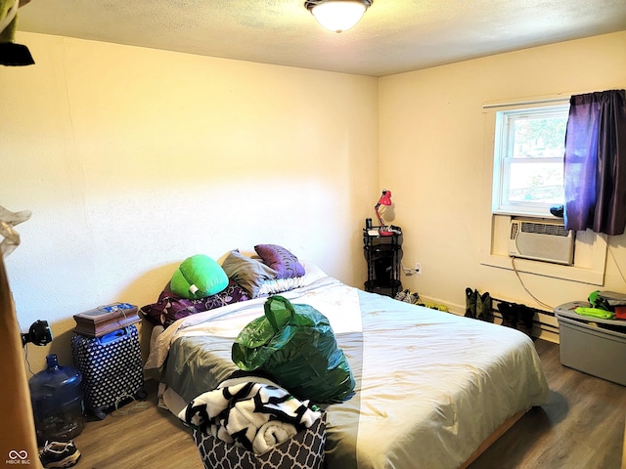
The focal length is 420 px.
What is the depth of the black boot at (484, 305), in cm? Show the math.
Edges: (485, 292), (487, 321)
Actual size ≈ 26.8 cm
Size in pixels = sqrt((487 - 485)^2 + (321 - 292)^2) = 29 px
Distance = focal length * actual size / size in pixels = 420 * 26.8 / 29 = 388.1 cm
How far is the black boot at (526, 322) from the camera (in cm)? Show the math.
Edges: (526, 306), (523, 332)
Actual size ≈ 22.5 cm
Size in pixels = sqrt((526 - 523)^2 + (332 - 306)^2) = 26 px
Distance = focal length * actual size / size in pixels = 420 * 22.5 / 26 = 363.5 cm
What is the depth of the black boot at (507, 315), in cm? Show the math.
Edges: (506, 301), (506, 327)
Actual size ≈ 21.8 cm
Size in pixels = 327 - 301 = 26 px
Distance = focal length * actual size / size in pixels = 420 * 21.8 / 26 = 352.2 cm
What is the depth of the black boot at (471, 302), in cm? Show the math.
Edges: (471, 288), (469, 317)
Actual size ≈ 27.4 cm
Size in pixels = sqrt((471 - 469)^2 + (317 - 288)^2) = 29 px
Distance = focal length * actual size / size in pixels = 420 * 27.4 / 29 = 396.8 cm
